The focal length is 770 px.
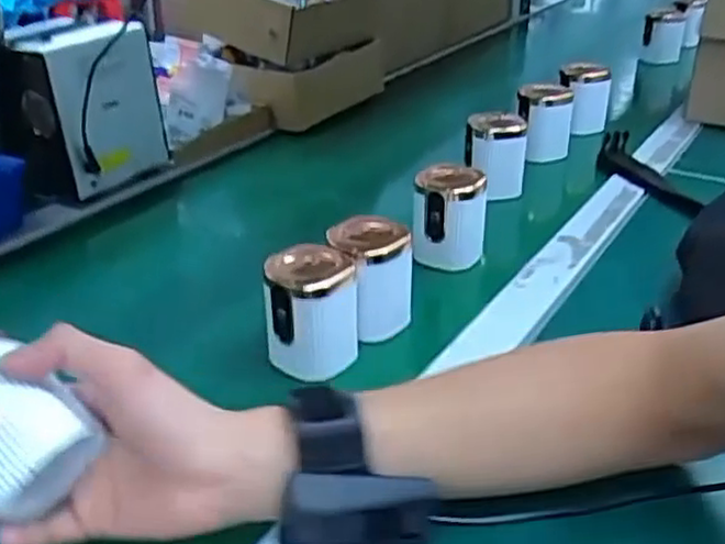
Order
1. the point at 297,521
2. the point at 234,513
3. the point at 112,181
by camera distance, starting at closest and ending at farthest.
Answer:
1. the point at 297,521
2. the point at 234,513
3. the point at 112,181

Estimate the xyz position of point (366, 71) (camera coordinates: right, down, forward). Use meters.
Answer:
(0.005, -0.275, 1.069)

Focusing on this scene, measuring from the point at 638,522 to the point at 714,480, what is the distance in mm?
45

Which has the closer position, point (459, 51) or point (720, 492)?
point (720, 492)

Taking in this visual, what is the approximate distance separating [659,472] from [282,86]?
25.23 inches

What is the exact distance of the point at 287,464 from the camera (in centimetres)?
35.4

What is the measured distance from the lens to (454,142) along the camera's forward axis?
4.335ft

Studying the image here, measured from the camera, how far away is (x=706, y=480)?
0.398m

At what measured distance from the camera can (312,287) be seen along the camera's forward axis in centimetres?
47.7

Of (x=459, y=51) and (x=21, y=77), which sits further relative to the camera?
(x=459, y=51)

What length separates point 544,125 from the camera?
84.9 cm

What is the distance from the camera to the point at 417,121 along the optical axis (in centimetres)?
122.0

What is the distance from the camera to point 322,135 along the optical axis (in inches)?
38.01

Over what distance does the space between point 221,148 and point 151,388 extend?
55.1 centimetres

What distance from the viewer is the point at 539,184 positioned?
0.876 m

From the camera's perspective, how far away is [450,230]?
2.050 feet

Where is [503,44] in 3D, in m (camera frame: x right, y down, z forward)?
(0.272, -0.438, 1.502)

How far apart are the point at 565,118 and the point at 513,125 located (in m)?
0.116

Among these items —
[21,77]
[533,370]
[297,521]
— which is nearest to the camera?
[297,521]

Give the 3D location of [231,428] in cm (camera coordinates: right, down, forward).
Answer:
(-6.2, 7.3, 35.9)

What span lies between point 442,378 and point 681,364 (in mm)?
118

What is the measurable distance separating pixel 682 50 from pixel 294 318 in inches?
40.29

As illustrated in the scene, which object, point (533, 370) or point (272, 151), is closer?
point (533, 370)
